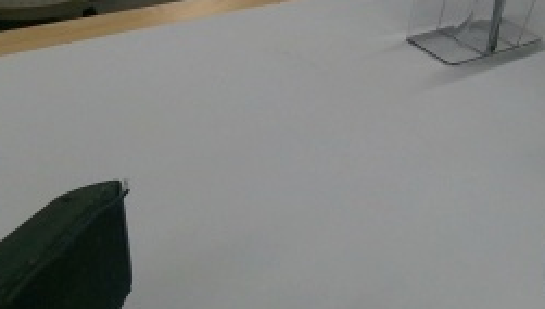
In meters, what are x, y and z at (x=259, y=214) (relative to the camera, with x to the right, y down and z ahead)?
(-0.007, 0.032, 0.249)

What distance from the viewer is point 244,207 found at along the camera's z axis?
252 millimetres

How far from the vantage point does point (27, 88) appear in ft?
1.112

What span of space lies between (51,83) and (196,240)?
7.42 inches

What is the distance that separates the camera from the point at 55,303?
0.223 feet

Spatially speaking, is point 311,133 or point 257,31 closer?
point 311,133

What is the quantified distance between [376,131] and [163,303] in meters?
0.178

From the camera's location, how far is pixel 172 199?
0.841 ft

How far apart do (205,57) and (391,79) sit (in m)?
0.150

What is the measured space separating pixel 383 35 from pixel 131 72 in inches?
8.81

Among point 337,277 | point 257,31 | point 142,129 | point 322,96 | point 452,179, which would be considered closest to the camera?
point 337,277

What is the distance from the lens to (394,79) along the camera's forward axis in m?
0.368

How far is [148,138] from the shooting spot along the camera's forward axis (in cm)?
29.7

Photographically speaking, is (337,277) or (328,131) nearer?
(337,277)

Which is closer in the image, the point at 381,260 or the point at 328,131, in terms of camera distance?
the point at 381,260

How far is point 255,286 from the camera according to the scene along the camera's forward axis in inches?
8.38

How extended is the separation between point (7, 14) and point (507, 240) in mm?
1899

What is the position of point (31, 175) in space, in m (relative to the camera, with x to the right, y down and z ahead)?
(-0.135, 0.012, 0.267)

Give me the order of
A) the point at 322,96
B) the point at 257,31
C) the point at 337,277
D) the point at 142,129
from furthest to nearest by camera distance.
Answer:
1. the point at 257,31
2. the point at 322,96
3. the point at 142,129
4. the point at 337,277

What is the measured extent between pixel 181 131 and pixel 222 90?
0.187 ft

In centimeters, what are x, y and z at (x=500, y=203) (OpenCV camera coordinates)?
(12.9, 2.8, 26.1)

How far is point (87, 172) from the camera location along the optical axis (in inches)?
10.62

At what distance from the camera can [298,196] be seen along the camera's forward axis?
0.260m
